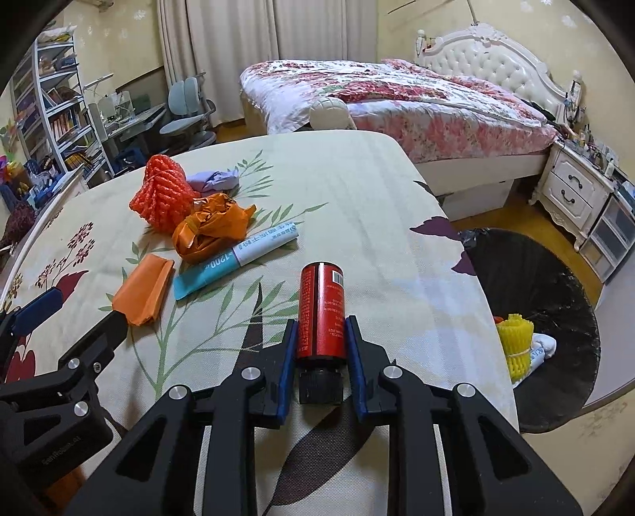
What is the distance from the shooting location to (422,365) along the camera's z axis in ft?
0.38

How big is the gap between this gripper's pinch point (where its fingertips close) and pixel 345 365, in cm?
3.0

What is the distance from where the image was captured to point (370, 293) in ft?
0.47

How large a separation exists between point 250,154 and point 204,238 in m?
0.18

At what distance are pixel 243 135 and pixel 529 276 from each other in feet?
8.50

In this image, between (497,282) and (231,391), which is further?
(497,282)

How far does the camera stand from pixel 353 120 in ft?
1.75

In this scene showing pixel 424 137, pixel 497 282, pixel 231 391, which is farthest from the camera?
pixel 424 137

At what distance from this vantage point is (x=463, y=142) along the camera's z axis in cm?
70.3

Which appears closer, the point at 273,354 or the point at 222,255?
the point at 273,354

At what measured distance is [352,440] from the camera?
92 millimetres

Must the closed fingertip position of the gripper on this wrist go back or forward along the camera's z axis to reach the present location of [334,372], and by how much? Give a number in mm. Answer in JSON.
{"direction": "back", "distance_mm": 29}

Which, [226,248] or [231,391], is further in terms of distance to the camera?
[226,248]

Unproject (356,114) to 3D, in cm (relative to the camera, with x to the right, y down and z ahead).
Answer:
(9.0, -38.6, 52.6)

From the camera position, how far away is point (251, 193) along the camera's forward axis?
0.22m

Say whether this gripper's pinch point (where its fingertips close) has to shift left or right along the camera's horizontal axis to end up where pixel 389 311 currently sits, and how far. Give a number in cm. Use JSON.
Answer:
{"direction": "right", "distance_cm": 3.9}

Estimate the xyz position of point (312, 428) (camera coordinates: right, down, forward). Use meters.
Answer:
(-0.004, 0.076, 0.097)

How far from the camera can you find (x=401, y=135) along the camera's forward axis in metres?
0.61

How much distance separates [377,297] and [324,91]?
0.63 metres

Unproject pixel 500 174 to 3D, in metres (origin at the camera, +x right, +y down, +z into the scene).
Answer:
(0.921, -0.475, 0.932)

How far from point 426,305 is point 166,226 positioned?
0.681 feet

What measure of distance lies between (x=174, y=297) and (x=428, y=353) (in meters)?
0.17

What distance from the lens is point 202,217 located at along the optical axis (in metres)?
0.15

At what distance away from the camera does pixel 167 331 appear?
0.422 feet

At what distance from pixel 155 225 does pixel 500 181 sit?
1428 mm

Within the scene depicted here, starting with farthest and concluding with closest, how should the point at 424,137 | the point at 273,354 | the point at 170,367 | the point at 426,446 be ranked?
the point at 424,137 → the point at 170,367 → the point at 273,354 → the point at 426,446

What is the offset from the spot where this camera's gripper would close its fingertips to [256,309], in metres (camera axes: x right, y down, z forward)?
(-0.039, -0.012, 0.009)
